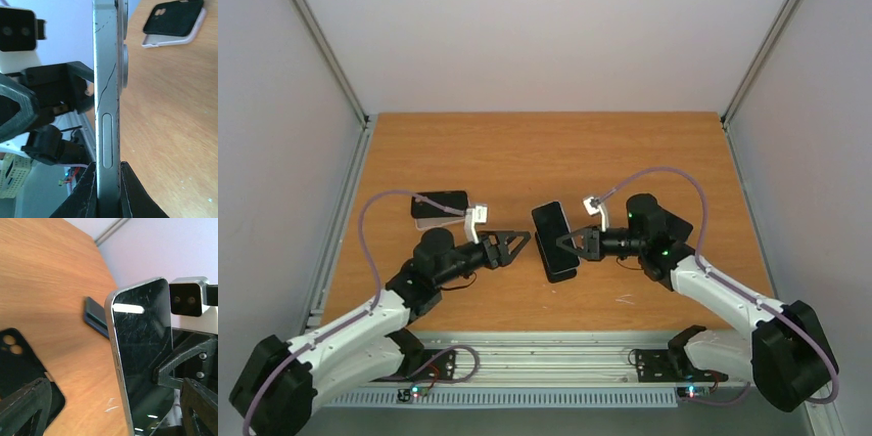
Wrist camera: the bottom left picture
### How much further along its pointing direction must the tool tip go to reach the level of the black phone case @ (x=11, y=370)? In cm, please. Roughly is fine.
12 cm along the approach axis.

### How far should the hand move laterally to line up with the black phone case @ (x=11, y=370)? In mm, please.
149 mm to the left.

